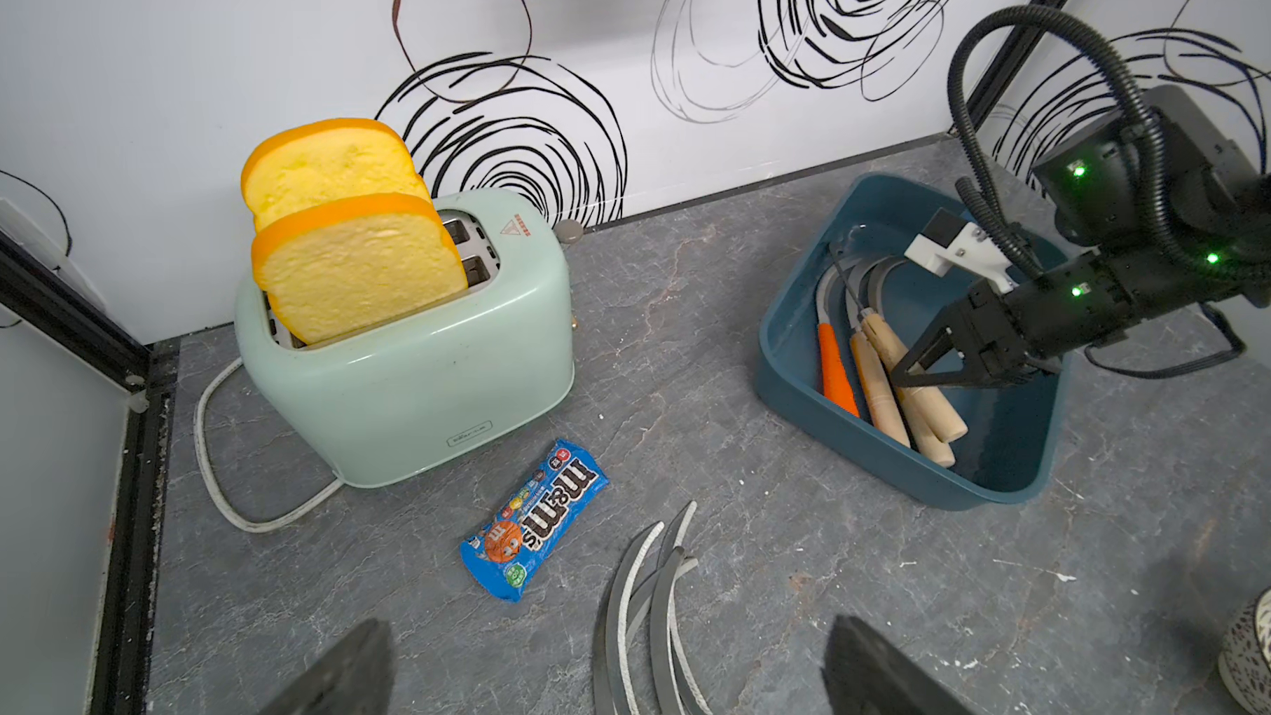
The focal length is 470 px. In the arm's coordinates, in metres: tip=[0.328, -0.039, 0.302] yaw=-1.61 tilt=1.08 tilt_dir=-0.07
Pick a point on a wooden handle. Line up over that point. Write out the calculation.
Wooden handle: pixel (946, 424)
Spot straight below the gripper: (591, 696)
Error right in the image ≈ 0.311 m
Error up in the image ≈ 0.184 m
Image right, in the arm's axes = (cos(yaw), sin(yaw)) = (cos(-1.61), sin(-1.61)) = (-0.039, -0.999)
Image up, in the arm's axes = (-sin(yaw), cos(yaw)) = (0.999, -0.039)
Move = error right × image right + error up × image up = 0.311 × (-0.039, -0.999) + 0.184 × (0.999, -0.039) = (0.172, -0.318) m
New position = tip + move = (0.328, -0.039) + (0.172, -0.318) = (0.500, -0.357) m
Length of the move = √(0.172² + (-0.318)²) = 0.362 m
Lined up before moving (within 0.02 m)? 0.362 ≥ 0.02, so no
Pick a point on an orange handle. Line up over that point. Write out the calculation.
Orange handle: pixel (839, 383)
Spot straight below the gripper: (591, 696)
Error right in the image ≈ 0.241 m
Error up in the image ≈ 0.240 m
Image right, in the arm's axes = (cos(yaw), sin(yaw)) = (cos(-1.61), sin(-1.61)) = (-0.039, -0.999)
Image up, in the arm's axes = (-sin(yaw), cos(yaw)) = (0.999, -0.039)
Move = error right × image right + error up × image up = 0.241 × (-0.039, -0.999) + 0.240 × (0.999, -0.039) = (0.230, -0.250) m
New position = tip + move = (0.328, -0.039) + (0.230, -0.250) = (0.558, -0.289) m
Length of the move = √(0.230² + (-0.250)²) = 0.340 m
Lined up before moving (within 0.02 m)? 0.340 ≥ 0.02, so no
